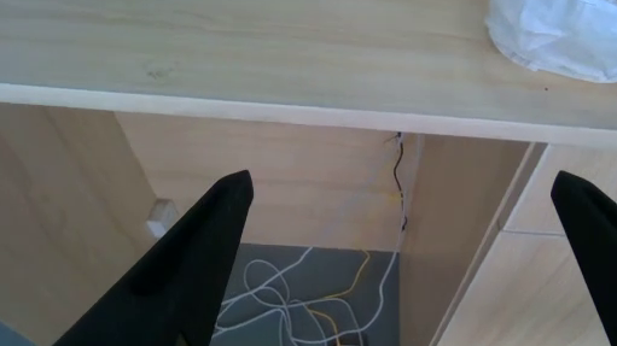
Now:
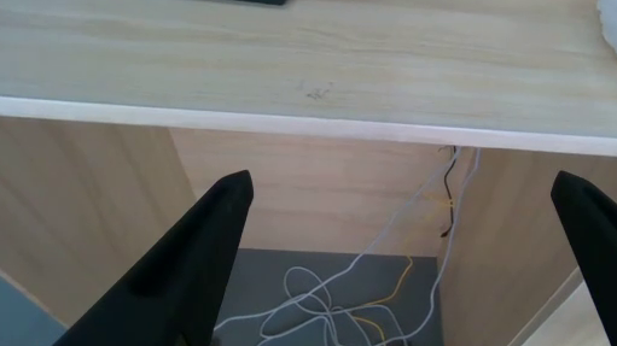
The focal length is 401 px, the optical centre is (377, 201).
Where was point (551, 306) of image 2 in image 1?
[460, 295]
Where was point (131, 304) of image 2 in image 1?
on the gripper
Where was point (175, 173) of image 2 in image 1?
[122, 163]
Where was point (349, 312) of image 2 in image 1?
[306, 305]
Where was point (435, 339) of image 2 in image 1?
[390, 333]
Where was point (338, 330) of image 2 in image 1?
[293, 323]
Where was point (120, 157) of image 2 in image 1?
[53, 145]
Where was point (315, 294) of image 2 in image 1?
[273, 287]
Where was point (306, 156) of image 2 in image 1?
[253, 147]
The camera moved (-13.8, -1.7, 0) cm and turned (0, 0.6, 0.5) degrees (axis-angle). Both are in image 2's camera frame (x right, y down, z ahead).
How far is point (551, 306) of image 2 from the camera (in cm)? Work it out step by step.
Same point in image 1: (460, 295)
Lens distortion: small
With the camera's turn undone = (460, 295) rotated by (0, -0.6, -0.5) degrees = (456, 294)
Disparity in x = 456 - 551 = -95 px
Pixels from centre = 456 - 377 = 79 px
Depth = (focal length · move right - pixels from centre · move ahead) / disparity = (401 · (-13.8) - 79 · 0) / (-95) = (-5533.8 - 0) / (-95) = -5533.8 / (-95) = 58.3 cm
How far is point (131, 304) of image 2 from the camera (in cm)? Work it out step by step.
Same point in image 1: it moves with the camera, so can't triangulate
Depth ≈ 7.7 cm
